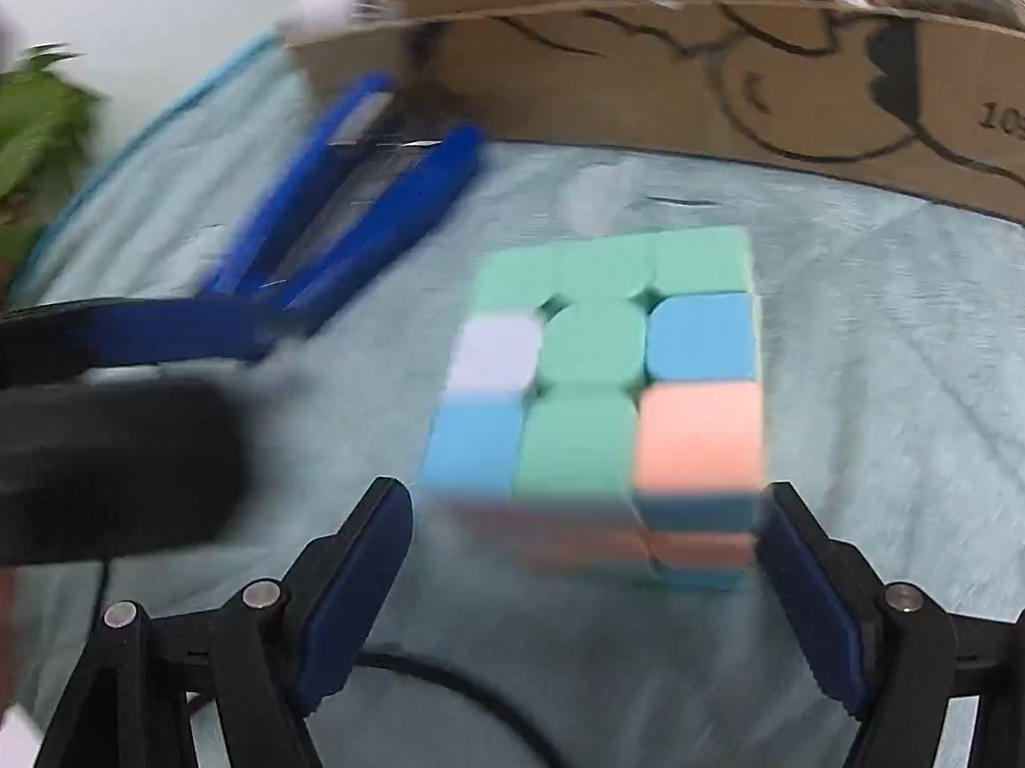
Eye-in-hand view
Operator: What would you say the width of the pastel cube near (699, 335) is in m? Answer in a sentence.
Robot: In reality, the pastel cube near (699, 335) is 0.021 meters wide.
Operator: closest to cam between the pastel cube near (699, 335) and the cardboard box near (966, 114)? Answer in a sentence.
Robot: When the pastel cube near (699, 335) and the cardboard box near (966, 114) are compared by distance to the camera, the closer is the pastel cube.
